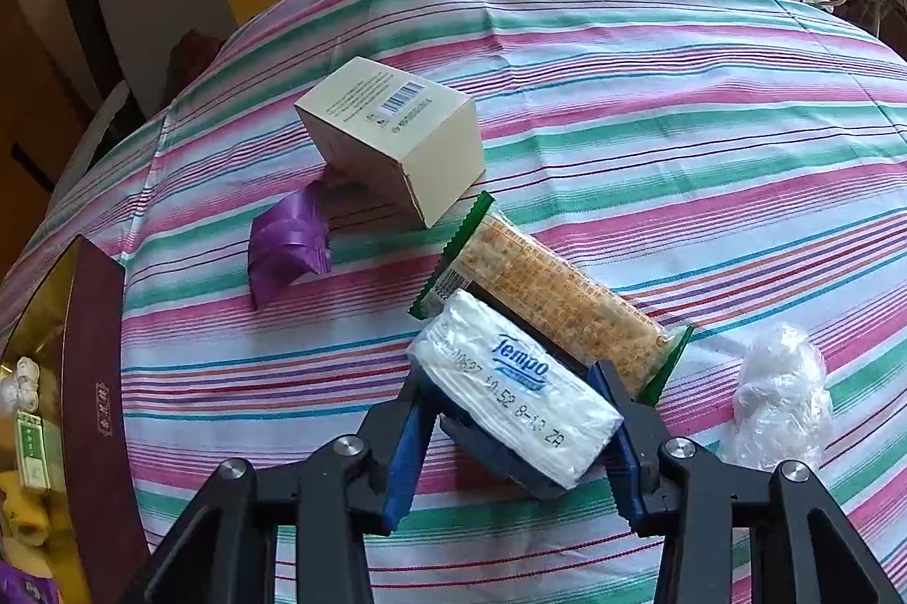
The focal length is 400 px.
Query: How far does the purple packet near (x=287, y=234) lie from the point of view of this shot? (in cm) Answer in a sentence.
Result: The purple packet near (x=287, y=234) has a depth from the camera of 17.0 cm.
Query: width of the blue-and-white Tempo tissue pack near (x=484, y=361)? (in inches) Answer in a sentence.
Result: In reality, the blue-and-white Tempo tissue pack near (x=484, y=361) is 0.9 in wide.
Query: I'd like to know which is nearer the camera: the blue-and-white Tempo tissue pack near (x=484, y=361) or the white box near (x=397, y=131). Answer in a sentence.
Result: Comparing the blue-and-white Tempo tissue pack near (x=484, y=361) with the white box near (x=397, y=131), the nearer to the camera is the blue-and-white Tempo tissue pack.
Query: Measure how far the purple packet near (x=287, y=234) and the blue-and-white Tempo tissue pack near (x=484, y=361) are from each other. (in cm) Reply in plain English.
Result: Straight-line distance, the purple packet near (x=287, y=234) to the blue-and-white Tempo tissue pack near (x=484, y=361): 13.1 cm.
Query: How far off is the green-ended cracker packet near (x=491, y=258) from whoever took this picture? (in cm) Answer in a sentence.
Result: In camera coordinates, the green-ended cracker packet near (x=491, y=258) has a depth of 15.9 cm.
